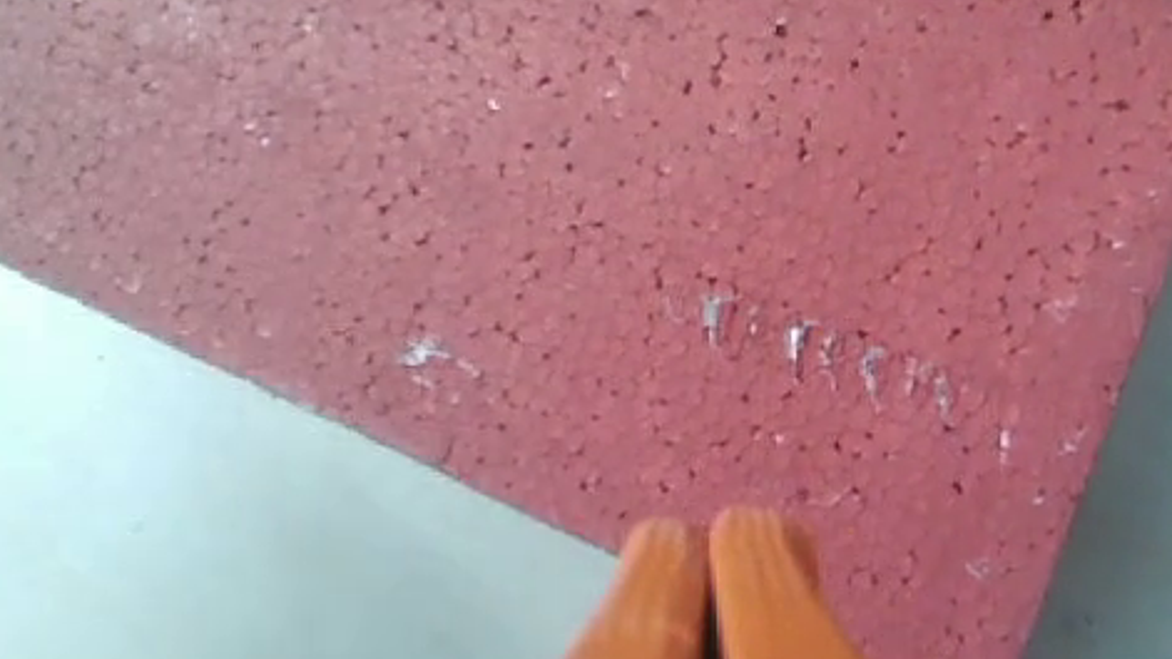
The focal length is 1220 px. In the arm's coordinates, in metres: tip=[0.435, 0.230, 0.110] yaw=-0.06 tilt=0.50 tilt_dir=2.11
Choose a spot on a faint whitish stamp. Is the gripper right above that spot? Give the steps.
Faint whitish stamp: pixel (837, 359)
Spot straight below the gripper: (850, 517)
Gap right in the image ≈ -0.002 m
Gap up in the image ≈ 0.024 m
Image right, in the arm's axes = (cos(yaw), sin(yaw)) = (cos(-0.06), sin(-0.06)) = (0.998, -0.060)
Image up, in the arm's axes = (-sin(yaw), cos(yaw)) = (0.060, 0.998)
Move = gap right * image right + gap up * image up = -0.002 * (0.998, -0.060) + 0.024 * (0.060, 0.998) = (-0.001, 0.024) m
Goal = tip + move = (0.435, 0.230) + (-0.001, 0.024) = (0.434, 0.254) m
Distance to move = sqrt((-0.001)^2 + 0.024^2) = 0.024 m
Lined up (within 0.02 m)? 0.024 >= 0.02, so no
